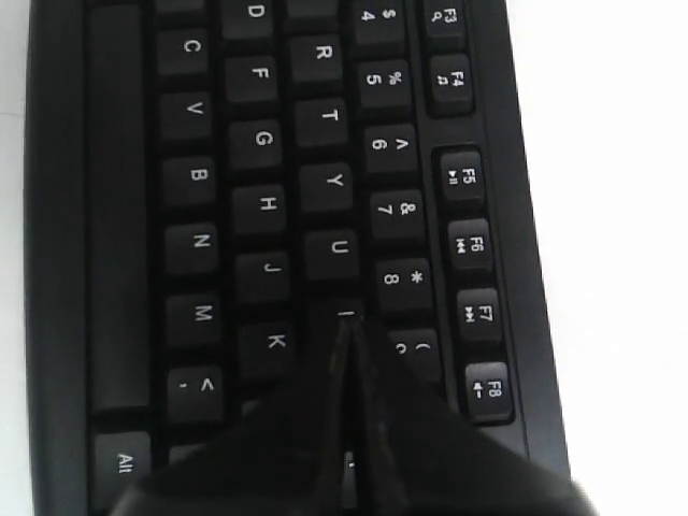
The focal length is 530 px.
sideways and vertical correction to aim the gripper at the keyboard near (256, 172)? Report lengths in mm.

Left by 25 millimeters / up by 39 millimeters

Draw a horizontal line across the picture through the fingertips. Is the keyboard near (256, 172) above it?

Yes

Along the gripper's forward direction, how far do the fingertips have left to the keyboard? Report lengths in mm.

~42 millimeters

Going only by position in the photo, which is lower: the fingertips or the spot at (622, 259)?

The fingertips

